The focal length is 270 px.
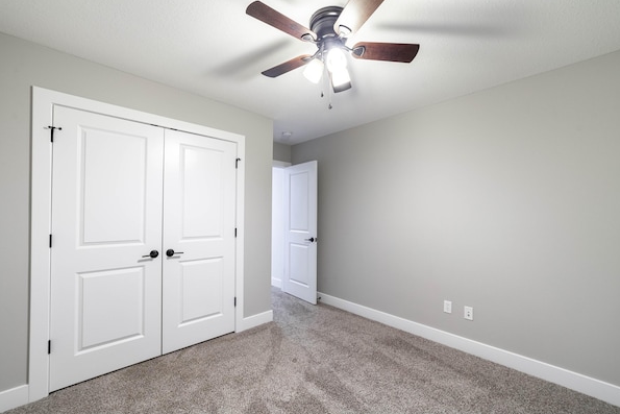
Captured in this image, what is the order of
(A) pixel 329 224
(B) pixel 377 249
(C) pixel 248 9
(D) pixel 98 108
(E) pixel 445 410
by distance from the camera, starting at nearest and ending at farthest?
(C) pixel 248 9 → (E) pixel 445 410 → (D) pixel 98 108 → (B) pixel 377 249 → (A) pixel 329 224

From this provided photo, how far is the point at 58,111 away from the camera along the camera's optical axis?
1.93 metres

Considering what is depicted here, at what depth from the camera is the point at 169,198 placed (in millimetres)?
2446

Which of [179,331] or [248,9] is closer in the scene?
[248,9]

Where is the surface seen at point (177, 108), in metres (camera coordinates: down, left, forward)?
(-0.92, 1.25, 2.52)

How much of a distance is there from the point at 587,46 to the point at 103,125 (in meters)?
3.56

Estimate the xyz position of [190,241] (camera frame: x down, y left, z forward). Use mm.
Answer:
(335, 1164, 2581)

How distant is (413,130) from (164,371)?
331 cm

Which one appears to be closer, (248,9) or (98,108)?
(248,9)

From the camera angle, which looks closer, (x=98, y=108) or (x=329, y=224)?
(x=98, y=108)

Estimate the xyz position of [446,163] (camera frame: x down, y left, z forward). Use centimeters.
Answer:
(-44, -139, 274)

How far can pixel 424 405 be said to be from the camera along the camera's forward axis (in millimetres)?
1792

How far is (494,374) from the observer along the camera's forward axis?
2.15 meters

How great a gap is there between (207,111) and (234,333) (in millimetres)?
2350

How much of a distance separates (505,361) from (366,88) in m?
2.69

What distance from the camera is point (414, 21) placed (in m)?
1.64

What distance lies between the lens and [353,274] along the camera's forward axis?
11.6ft

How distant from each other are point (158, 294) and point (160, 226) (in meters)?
0.61

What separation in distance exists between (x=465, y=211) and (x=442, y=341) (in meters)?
1.32

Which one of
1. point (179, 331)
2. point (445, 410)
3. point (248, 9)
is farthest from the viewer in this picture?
point (179, 331)

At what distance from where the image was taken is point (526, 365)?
86.3 inches

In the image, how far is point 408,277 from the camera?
2.99 m

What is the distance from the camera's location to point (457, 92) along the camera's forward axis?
2562 mm
